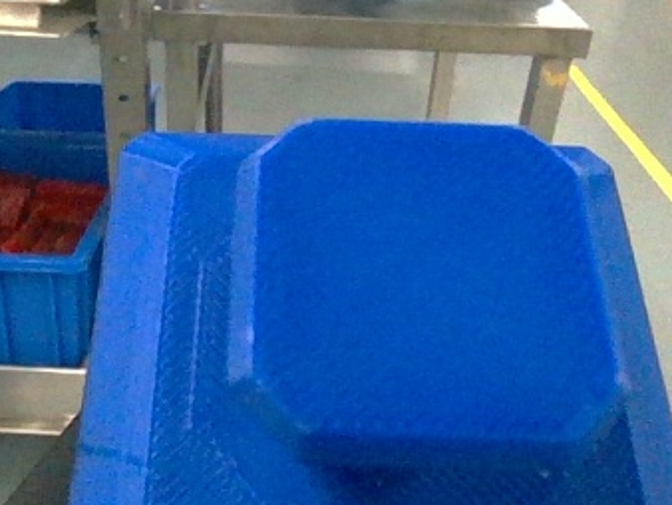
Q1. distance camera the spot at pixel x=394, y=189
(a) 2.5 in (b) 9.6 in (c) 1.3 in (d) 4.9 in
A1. (a) 2.5 in

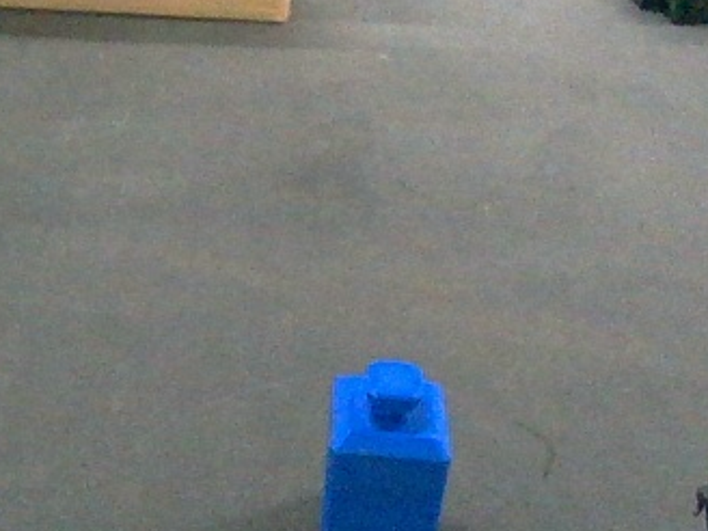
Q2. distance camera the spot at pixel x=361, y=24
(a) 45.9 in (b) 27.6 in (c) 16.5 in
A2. (a) 45.9 in

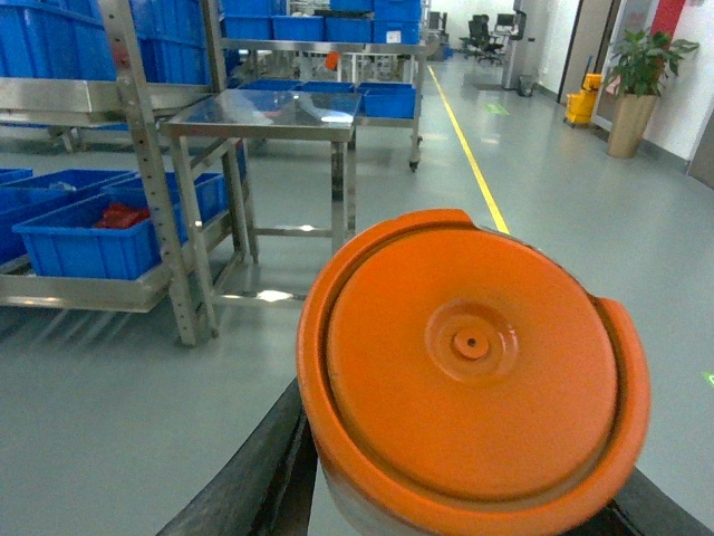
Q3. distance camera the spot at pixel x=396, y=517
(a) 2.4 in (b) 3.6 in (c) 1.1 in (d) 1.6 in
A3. (a) 2.4 in

